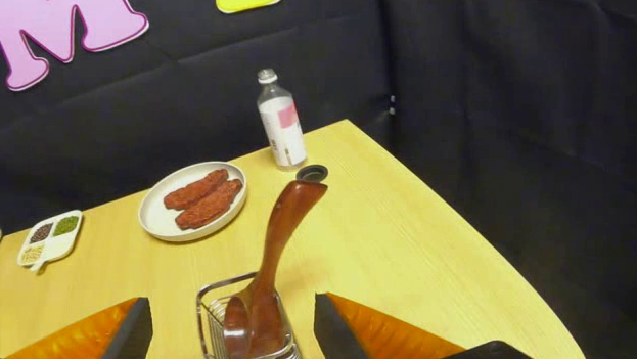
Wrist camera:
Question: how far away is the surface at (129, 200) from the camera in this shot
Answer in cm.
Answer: Around 57.6 cm

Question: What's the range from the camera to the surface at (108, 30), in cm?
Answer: Around 49.3 cm

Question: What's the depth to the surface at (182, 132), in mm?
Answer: Around 684 mm

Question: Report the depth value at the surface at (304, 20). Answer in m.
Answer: Around 0.682 m

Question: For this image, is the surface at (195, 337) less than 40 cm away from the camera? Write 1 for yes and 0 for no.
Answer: 1

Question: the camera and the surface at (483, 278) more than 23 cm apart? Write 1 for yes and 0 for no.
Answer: 1

